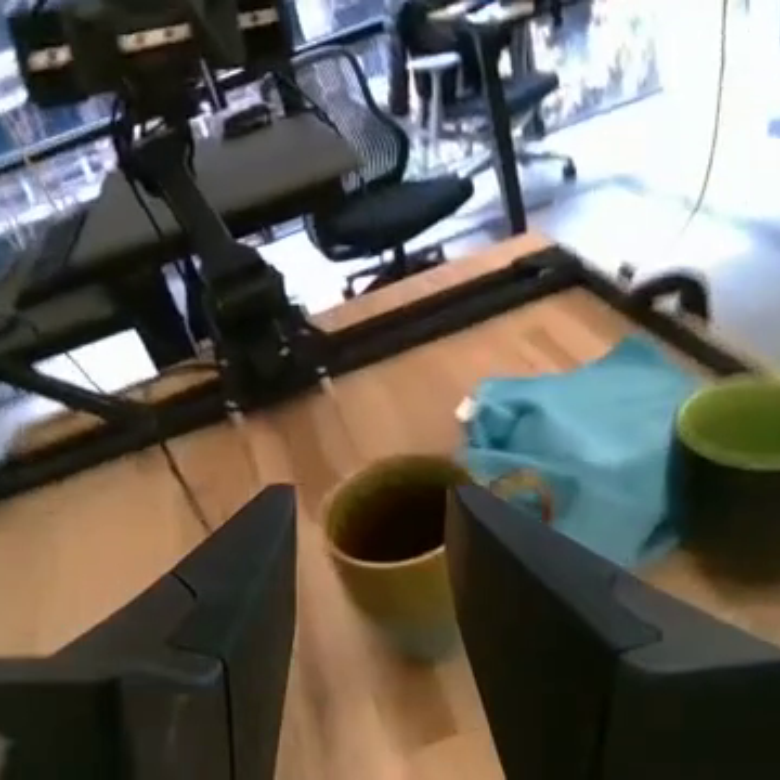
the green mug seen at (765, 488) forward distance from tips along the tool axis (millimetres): 241
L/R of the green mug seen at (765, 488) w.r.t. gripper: right
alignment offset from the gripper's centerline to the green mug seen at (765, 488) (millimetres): right: 234, down: 127
